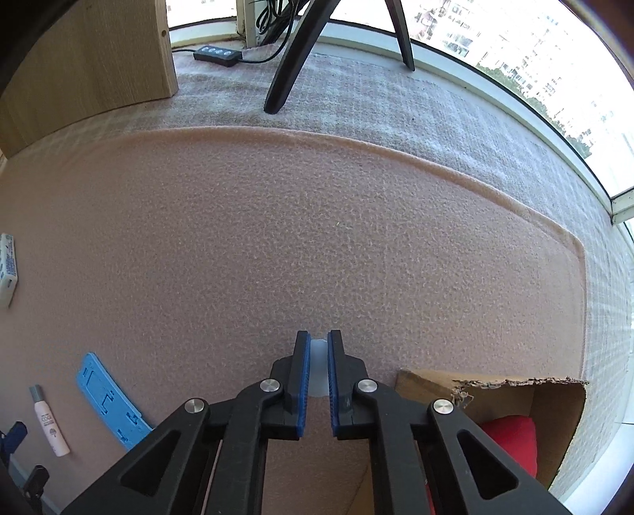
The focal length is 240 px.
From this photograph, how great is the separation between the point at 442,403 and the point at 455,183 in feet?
0.585

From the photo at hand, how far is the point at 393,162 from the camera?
0.167 m

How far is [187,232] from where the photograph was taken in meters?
0.141

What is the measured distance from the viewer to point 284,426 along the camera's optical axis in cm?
6.3

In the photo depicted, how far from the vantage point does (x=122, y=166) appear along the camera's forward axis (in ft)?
0.467

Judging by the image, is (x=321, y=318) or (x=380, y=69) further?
(x=380, y=69)

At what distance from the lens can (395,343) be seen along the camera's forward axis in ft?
0.473

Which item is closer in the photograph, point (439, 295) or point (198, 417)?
point (198, 417)

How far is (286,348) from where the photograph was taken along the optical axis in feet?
0.448

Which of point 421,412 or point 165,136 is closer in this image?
point 421,412

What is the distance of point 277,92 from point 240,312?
6.70 inches

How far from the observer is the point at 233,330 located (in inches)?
5.30

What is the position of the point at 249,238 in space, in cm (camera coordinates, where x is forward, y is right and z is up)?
(14.5, -4.2, 2.2)

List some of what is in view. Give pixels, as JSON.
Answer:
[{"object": "cardboard box", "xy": [563, 428]}]

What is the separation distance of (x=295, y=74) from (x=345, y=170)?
95mm

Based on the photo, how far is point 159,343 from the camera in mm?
127

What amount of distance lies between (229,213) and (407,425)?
0.147 metres

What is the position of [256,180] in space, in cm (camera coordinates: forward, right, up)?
(15.2, -4.1, 6.4)
